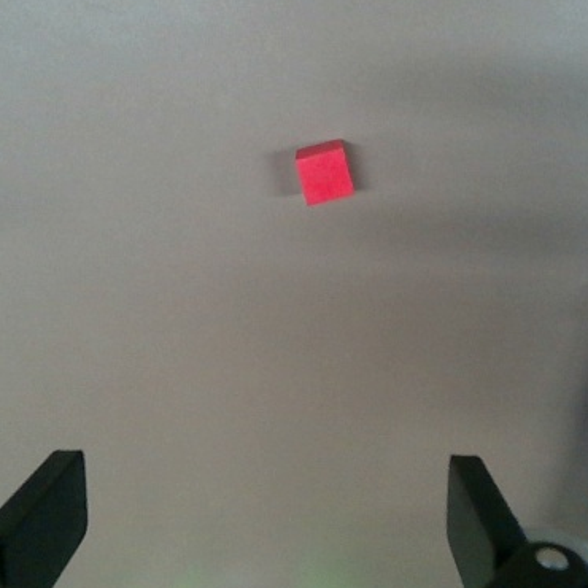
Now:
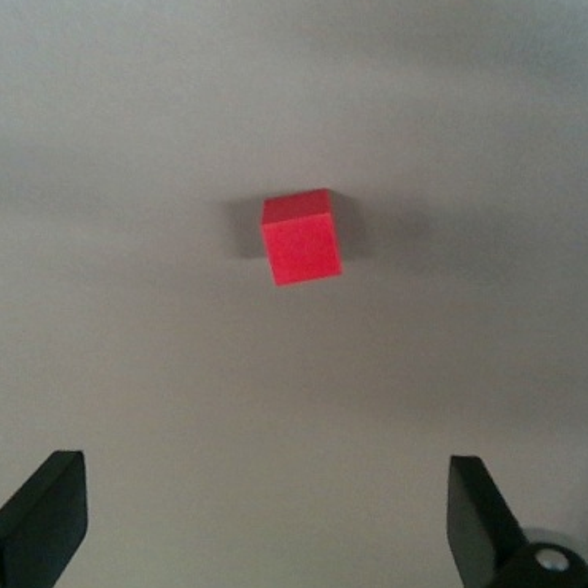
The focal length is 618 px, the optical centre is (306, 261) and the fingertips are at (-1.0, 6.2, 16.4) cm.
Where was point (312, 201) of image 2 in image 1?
[330, 144]
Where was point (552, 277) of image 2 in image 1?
[516, 202]
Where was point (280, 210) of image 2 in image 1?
[307, 151]
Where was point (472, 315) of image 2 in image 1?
[458, 233]
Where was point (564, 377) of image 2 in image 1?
[535, 283]
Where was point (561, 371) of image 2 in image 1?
[531, 278]
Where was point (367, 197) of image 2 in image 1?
[373, 146]
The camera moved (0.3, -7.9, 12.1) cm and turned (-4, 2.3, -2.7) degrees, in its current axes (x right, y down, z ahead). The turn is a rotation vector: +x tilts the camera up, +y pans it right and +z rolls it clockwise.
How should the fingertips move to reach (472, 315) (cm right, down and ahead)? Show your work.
Match in image 1: (458, 233)
Lens distortion: small
Without the rotation = (458, 233) rotated by (4, -2.3, 2.7) degrees = (435, 197)
Disparity in y = 197 - 315 = -118 px
Pixels from centre = 197 - 261 = -64 px
Depth = (focal length × move down - pixels from centre × move ahead) / disparity = (618 × (-7.9) - (-64) × 12.1) / (-118) = (-4882.2 - (-774.4)) / (-118) = -4107.8 / (-118) = 34.8 cm
Right of the camera = (x - centre x) × depth / focal length = (472 - 306) × 34.8 / 618 = 9.3 cm
Down from the camera = (y - centre y) × depth / focal length = (315 - 261) × 34.8 / 618 = 3.0 cm
From the fingertips = (right, down, depth) - fingertips = (9.3, 3.0, 34.8) - (-1.0, 6.2, 16.4) = (10.3, -3.2, 18.4) cm
Between the fingers? no
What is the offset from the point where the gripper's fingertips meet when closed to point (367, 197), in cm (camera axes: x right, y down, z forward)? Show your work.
Match in image 1: (373, 146)
Lens distortion: small
Without the rotation = (373, 146) rotated by (4, -2.3, 2.7) degrees = (355, 104)
Disparity in y = 104 - 197 = -93 px
Pixels from centre = 104 - 261 = -157 px
Depth = (focal length × move down - pixels from centre × move ahead) / disparity = (618 × (-7.9) - (-157) × 12.1) / (-93) = (-4882.2 - (-1899.7)) / (-93) = -2982.5 / (-93) = 32.1 cm
Right of the camera = (x - centre x) × depth / focal length = (367 - 306) × 32.1 / 618 = 3.2 cm
Down from the camera = (y - centre y) × depth / focal length = (197 - 261) × 32.1 / 618 = -3.3 cm
From the fingertips = (right, down, depth) - fingertips = (3.2, -3.3, 32.1) - (-1.0, 6.2, 16.4) = (4.2, -9.5, 15.7) cm
Between the fingers? no
